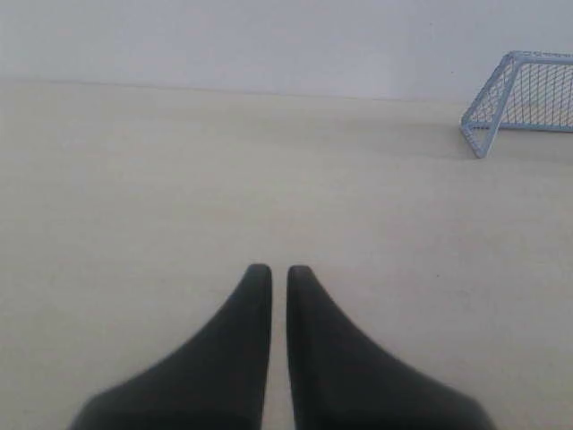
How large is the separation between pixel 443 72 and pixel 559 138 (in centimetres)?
17.8

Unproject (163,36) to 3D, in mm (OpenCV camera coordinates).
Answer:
(-176, -231, 645)

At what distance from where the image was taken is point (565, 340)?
314mm

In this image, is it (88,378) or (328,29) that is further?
(328,29)

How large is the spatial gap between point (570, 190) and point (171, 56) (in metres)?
0.547

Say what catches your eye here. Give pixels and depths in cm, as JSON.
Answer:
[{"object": "goal", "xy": [522, 100], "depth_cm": 58.6}]

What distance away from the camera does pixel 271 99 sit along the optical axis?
66.6cm

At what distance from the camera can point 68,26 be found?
2.116 feet

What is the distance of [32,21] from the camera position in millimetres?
644

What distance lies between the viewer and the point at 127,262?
0.376 meters

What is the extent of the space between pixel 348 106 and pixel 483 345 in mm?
419

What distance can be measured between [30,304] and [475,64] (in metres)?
0.621

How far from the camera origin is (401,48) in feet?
2.080

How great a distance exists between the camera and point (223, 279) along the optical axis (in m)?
0.359

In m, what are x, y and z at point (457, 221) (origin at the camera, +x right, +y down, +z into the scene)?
(0.166, 0.026, 0.425)

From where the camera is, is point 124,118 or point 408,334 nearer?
point 408,334

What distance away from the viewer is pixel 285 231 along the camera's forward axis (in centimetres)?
41.1

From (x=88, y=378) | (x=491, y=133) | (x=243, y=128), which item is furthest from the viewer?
(x=243, y=128)
